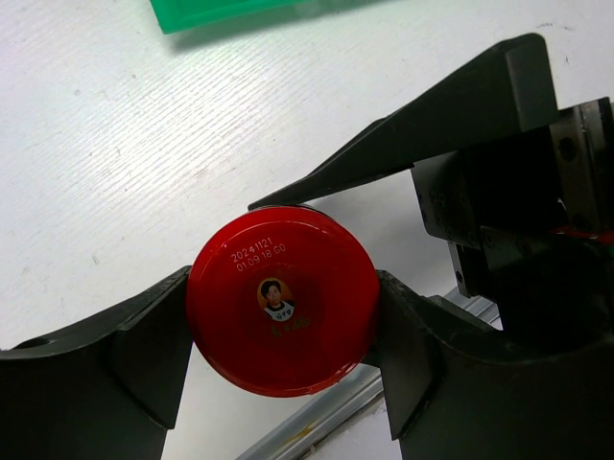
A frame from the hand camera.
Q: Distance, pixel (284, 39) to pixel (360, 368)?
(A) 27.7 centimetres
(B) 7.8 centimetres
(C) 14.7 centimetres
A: (A) 27.7 centimetres
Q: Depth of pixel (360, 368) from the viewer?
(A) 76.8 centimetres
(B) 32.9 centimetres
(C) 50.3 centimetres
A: (B) 32.9 centimetres
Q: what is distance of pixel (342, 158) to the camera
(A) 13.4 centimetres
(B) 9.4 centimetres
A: (A) 13.4 centimetres
